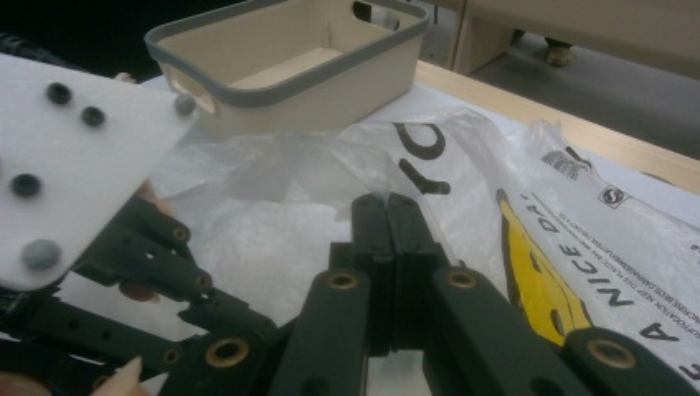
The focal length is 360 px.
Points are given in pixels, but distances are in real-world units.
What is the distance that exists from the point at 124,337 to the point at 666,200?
1.361 feet

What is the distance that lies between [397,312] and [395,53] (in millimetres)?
358

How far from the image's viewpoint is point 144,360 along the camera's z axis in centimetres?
12.5

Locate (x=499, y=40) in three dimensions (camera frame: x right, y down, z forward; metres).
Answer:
(0.889, -0.935, 2.116)

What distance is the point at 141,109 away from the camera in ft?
0.30

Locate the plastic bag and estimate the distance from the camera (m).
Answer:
[273, 215], 0.287 m

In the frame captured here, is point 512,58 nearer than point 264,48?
No

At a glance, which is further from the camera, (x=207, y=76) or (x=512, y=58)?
(x=512, y=58)

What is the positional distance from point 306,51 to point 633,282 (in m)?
0.48

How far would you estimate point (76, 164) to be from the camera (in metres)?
0.08

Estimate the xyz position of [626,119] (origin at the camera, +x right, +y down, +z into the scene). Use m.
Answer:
(1.341, -0.380, 1.722)

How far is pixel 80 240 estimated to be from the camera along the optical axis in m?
0.07

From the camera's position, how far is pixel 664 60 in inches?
49.97

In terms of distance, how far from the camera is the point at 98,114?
0.278 ft

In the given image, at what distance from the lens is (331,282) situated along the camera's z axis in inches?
2.78

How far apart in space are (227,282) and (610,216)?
27.3 centimetres

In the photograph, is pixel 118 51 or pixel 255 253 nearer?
pixel 255 253

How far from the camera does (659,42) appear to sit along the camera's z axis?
1.25 metres
